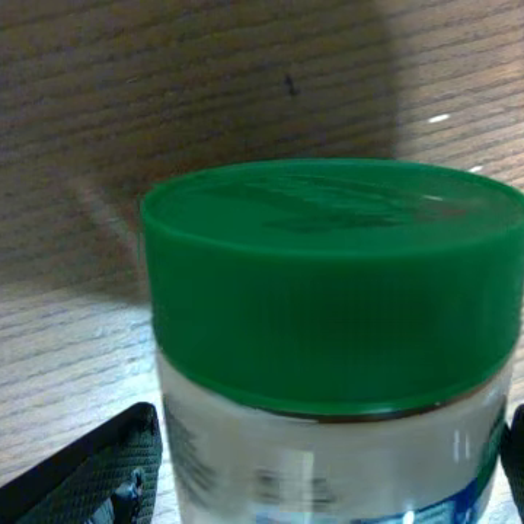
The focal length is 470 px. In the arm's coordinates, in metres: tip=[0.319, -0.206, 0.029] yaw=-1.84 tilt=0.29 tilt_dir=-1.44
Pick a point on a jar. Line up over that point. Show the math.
Jar: at (307, 443)
Spot straight below the gripper: (324, 429)
Error right in the picture ≈ -0.007 m
Error up in the picture ≈ 0.016 m (as if seen from straight overhead; perspective puts the point's pixel below the landing spot)
Picture right, in the arm's axes = (cos(yaw), sin(yaw)) = (cos(-1.84), sin(-1.84)) = (-0.266, -0.964)
Picture up, in the arm's axes = (-sin(yaw), cos(yaw)) = (0.964, -0.266)
Move = error right × picture right + error up × picture up = -0.007 × (-0.266, -0.964) + 0.016 × (0.964, -0.266) = (0.017, 0.002) m
Goal = tip + move = (0.319, -0.206) + (0.017, 0.002) = (0.336, -0.204) m
Length of the move = √(0.017² + 0.002²) = 0.017 m
Lined up to begin with (within 0.02 m)? 0.017 < 0.02, so yes
